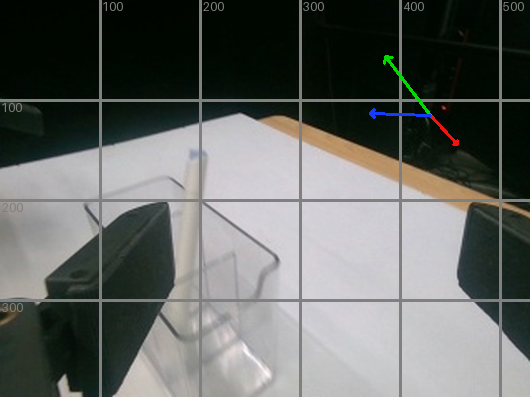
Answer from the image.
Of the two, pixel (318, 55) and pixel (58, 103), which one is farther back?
Pixel (318, 55)
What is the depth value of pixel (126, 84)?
About 46.0 inches
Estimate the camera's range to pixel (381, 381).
About 9.3 inches
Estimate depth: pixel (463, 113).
About 79.2 inches
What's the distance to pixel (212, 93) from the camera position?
About 54.6 inches
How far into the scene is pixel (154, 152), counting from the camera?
About 21.9 inches
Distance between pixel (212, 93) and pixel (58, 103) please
About 20.9 inches
